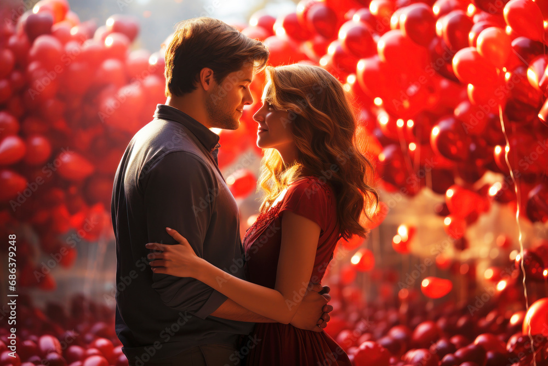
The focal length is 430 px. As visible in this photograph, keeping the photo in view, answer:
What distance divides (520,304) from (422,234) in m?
1.05

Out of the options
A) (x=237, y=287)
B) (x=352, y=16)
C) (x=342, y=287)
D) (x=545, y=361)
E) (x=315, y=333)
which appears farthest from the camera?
(x=342, y=287)

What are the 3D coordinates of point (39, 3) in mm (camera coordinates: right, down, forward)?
(-1161, -889, 2109)

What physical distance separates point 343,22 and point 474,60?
721 mm

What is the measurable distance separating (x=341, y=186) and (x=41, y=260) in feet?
5.72

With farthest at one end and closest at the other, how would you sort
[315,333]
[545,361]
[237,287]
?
[545,361]
[315,333]
[237,287]

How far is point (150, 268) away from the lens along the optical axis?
0.94m

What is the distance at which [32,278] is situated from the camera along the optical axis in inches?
82.9

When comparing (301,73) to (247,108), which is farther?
(247,108)

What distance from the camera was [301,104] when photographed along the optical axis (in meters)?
1.18

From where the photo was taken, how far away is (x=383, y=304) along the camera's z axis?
3.02 meters

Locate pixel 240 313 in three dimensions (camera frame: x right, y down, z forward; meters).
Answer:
(-0.08, 0.30, 0.98)

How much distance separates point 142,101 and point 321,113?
1.14 metres

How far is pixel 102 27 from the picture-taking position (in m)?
2.16

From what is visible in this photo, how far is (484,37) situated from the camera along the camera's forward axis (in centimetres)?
153

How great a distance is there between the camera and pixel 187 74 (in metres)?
1.06

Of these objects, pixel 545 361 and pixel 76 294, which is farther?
pixel 76 294

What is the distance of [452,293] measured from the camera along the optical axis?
2.89 meters

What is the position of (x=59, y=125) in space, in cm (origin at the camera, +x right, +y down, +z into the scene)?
(-102, -27, 204)

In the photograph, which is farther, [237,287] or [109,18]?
[109,18]

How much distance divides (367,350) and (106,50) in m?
1.81

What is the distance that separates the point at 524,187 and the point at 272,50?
123cm

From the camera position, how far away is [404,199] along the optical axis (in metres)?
3.36
